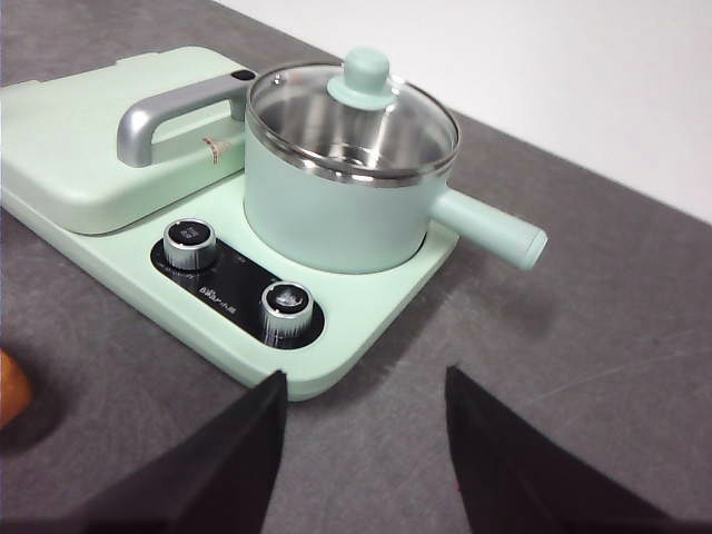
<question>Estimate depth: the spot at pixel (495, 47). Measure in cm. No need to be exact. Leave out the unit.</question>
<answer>71</answer>
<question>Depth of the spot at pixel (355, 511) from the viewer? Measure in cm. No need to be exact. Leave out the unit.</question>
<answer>30</answer>
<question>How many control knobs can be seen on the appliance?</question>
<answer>Two knobs</answer>
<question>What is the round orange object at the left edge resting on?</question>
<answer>It is resting on the dark grey surface.</answer>
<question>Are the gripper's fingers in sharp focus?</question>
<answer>No, the dark fingers at the bottom of the photo are blurry.</answer>
